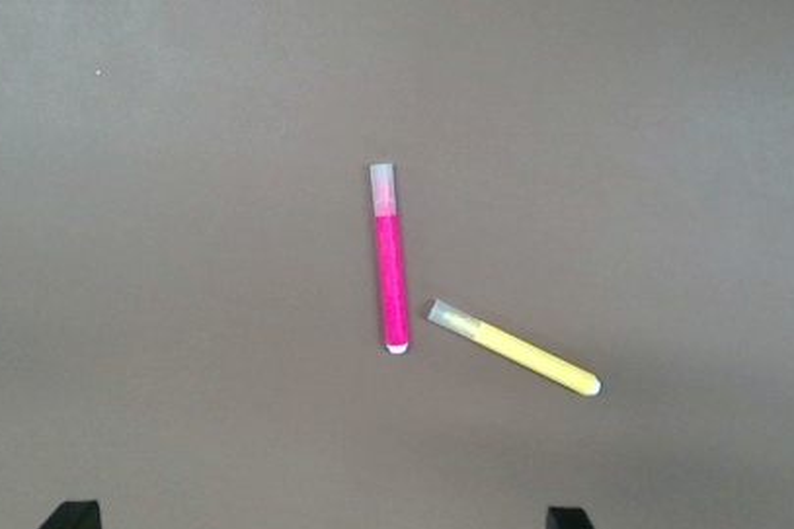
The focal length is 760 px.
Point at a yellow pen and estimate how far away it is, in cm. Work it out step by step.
Position in the image: (443, 315)
Edges: (431, 308), (599, 390)
Apparent size = √((599 - 431)² + (390 - 308)²) = 187 px
Real size ≈ 13.4 cm
Distance = focal length · real size / apparent size = 760 · 13.4 / 187 = 54.5 cm
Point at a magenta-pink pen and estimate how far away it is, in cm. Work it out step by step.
Position in the image: (397, 321)
Edges: (380, 165), (398, 352)
Apparent size = √((398 - 380)² + (352 - 165)²) = 188 px
Real size ≈ 13.1 cm
Distance = focal length · real size / apparent size = 760 · 13.1 / 188 = 53.0 cm
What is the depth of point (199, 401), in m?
0.541
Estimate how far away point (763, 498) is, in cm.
55.4
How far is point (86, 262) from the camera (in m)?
0.529
